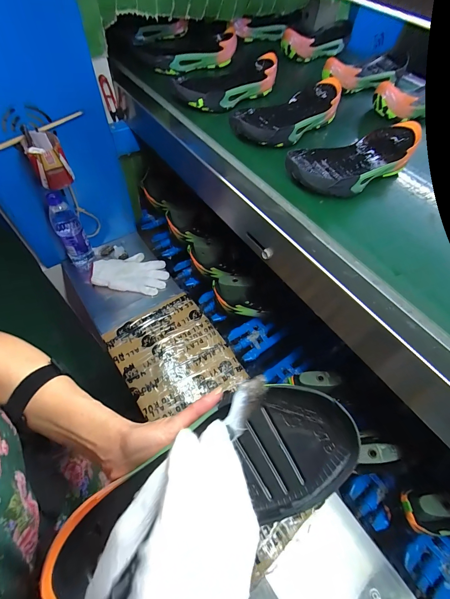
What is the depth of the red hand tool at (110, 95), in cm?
62.8
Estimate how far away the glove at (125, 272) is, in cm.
78.5
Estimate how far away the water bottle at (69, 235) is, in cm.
72.4
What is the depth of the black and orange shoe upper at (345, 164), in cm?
46.2
